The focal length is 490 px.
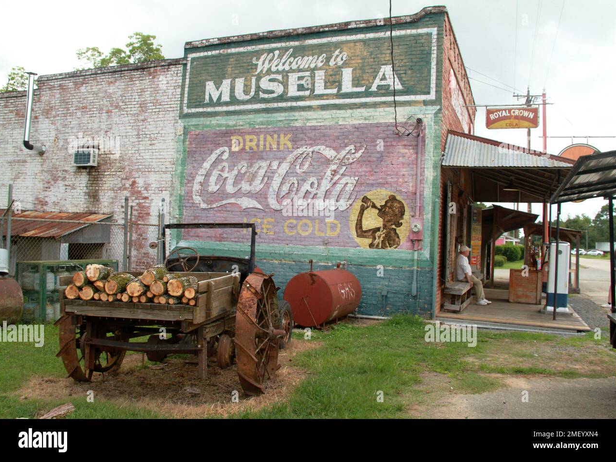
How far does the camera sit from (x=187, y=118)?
480 inches

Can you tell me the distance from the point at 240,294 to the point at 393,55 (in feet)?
24.7

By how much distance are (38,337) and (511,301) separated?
11.3 metres

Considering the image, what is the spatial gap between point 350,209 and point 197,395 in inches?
244

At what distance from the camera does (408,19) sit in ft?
34.5

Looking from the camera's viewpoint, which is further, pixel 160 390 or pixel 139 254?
pixel 139 254

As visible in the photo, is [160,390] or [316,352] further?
[316,352]

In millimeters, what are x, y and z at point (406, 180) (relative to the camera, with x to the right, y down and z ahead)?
(2092, -1087, 10374)

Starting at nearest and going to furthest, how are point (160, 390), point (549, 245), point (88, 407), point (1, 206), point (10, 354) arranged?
point (88, 407), point (160, 390), point (10, 354), point (549, 245), point (1, 206)

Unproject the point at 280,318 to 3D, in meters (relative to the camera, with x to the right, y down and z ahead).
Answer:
(-0.40, 1.26, 7.02)

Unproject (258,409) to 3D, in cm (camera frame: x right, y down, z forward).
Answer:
(-49, 176, 480)

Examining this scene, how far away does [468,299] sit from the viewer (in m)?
12.3

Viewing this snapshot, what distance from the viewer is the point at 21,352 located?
22.5 feet

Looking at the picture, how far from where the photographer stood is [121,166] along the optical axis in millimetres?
12713

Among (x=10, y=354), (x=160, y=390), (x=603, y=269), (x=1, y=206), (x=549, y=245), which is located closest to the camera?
(x=160, y=390)

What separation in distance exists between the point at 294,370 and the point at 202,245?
245 inches

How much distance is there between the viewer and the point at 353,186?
35.2ft

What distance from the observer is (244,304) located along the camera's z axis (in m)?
5.02

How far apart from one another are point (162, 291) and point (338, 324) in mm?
5382

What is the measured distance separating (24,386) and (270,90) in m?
8.25

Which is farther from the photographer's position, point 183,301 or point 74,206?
point 74,206

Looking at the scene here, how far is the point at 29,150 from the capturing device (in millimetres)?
13574

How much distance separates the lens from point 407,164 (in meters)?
10.4
